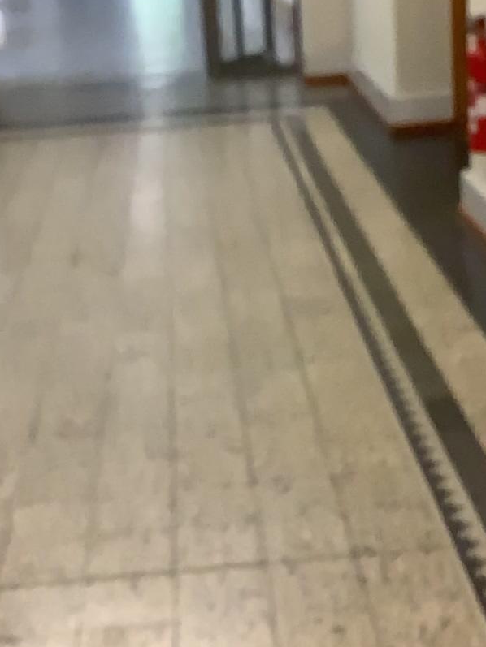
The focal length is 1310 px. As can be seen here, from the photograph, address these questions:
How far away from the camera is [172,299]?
4.83 meters

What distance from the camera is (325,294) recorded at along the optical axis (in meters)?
4.78

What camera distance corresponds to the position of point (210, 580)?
9.60ft

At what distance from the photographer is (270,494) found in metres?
3.30

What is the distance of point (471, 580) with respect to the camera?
9.37 feet

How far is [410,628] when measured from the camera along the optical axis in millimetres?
2702

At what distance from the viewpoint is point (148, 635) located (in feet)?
8.97

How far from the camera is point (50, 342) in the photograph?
4471mm

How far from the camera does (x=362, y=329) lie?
4392mm
